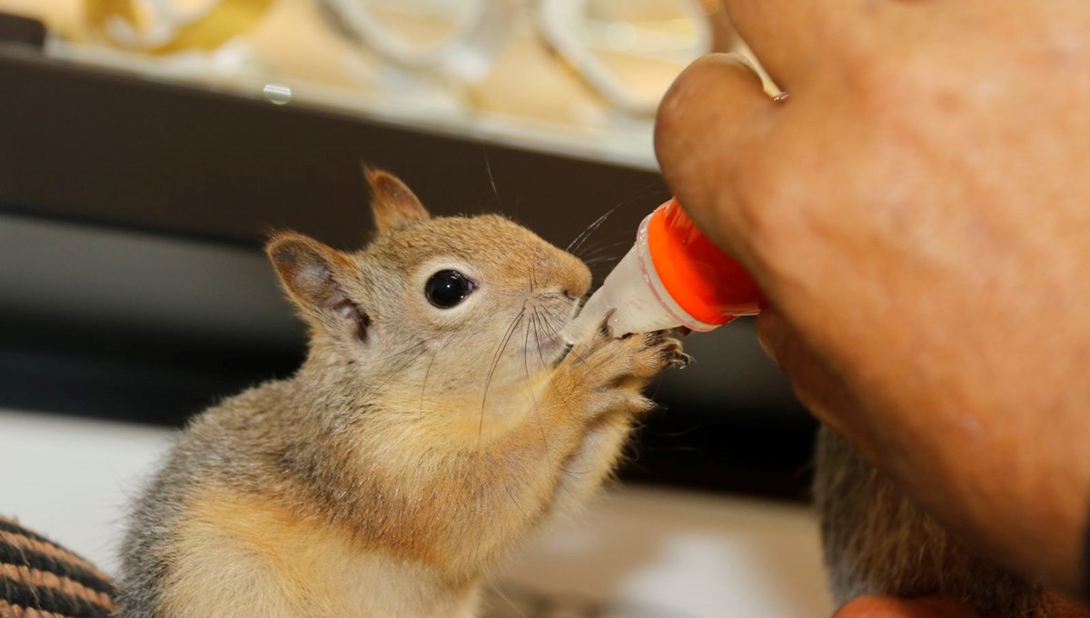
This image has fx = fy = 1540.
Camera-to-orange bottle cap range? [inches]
10.4
